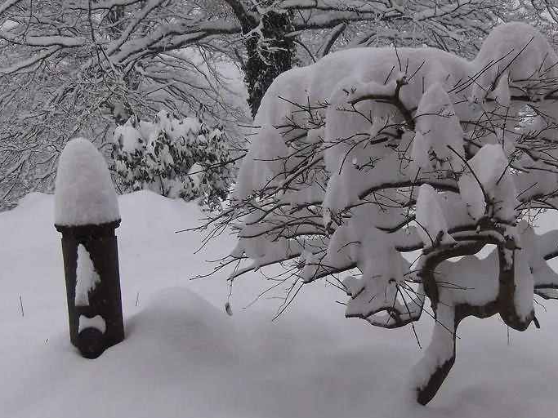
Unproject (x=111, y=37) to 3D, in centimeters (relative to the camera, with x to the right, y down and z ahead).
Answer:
(-305, -314, 1001)

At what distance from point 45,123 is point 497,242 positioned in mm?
8121

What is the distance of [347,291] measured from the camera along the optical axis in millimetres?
2073

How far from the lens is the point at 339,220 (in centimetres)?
194

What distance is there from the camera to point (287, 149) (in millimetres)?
2069

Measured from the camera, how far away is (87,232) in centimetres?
232

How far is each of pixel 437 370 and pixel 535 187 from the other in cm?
83

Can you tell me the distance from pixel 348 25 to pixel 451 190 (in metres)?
7.13

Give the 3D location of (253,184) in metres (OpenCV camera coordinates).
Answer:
(-0.10, -0.10, 2.17)

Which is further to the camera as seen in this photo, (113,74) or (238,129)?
(238,129)

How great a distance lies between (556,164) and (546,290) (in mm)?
829

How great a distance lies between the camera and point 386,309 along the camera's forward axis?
6.83 feet

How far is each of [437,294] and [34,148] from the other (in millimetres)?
7928

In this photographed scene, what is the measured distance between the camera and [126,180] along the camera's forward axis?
7323mm

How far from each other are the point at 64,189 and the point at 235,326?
106 centimetres

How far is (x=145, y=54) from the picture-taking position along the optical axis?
820 cm

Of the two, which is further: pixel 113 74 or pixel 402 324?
pixel 113 74

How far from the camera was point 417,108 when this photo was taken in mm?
1687

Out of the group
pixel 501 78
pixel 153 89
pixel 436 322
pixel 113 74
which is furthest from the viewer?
pixel 153 89

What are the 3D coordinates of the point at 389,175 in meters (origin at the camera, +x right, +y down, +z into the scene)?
(0.40, -0.12, 1.88)

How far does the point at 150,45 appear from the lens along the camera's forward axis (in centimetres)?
801

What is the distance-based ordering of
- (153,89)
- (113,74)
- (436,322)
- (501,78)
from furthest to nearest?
(153,89) → (113,74) → (436,322) → (501,78)

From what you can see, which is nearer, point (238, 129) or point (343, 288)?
point (343, 288)
